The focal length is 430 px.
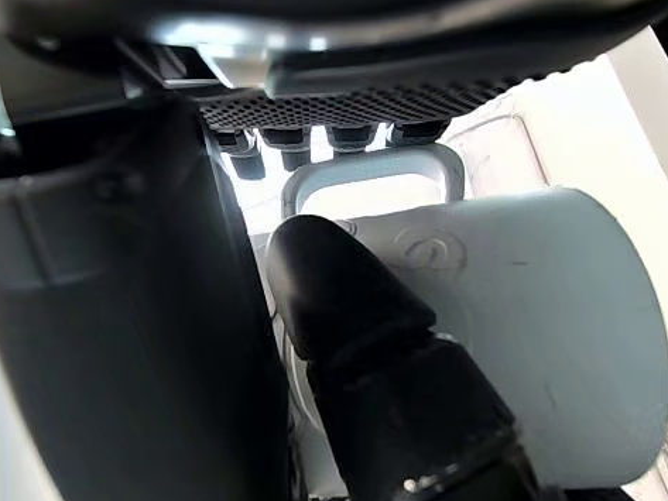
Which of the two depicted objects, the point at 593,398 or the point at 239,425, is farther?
the point at 593,398

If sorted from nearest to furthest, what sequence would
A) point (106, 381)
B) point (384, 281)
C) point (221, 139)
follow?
point (106, 381), point (384, 281), point (221, 139)

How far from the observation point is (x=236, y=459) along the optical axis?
6.0 cm

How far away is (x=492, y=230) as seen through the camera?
9.6 cm

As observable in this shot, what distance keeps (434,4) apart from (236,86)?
3.3 cm

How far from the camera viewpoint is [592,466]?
0.09 meters

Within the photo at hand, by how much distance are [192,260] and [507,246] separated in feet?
0.23

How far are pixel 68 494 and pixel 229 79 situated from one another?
2.40 inches

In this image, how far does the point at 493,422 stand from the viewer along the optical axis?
6.6 centimetres

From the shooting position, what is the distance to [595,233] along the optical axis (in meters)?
0.10

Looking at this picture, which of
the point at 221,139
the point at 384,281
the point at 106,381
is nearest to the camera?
the point at 106,381

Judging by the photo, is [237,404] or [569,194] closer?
[237,404]

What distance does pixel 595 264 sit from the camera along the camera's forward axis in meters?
0.09

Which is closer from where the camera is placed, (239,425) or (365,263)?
(239,425)

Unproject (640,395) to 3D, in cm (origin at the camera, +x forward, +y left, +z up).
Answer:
(8.7, -6.1, -2.9)

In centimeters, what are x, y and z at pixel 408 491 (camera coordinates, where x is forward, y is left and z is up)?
(6.4, -1.1, -3.6)

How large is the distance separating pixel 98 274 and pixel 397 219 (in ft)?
0.21

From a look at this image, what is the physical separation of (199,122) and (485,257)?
6.5 centimetres

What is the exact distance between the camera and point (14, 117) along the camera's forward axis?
1.93 inches

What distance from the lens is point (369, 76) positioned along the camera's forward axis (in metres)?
0.06

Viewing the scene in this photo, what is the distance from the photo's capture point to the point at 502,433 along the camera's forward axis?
0.07 metres

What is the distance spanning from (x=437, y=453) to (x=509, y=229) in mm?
53

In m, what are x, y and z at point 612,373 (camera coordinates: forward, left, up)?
(0.088, -0.056, -0.025)
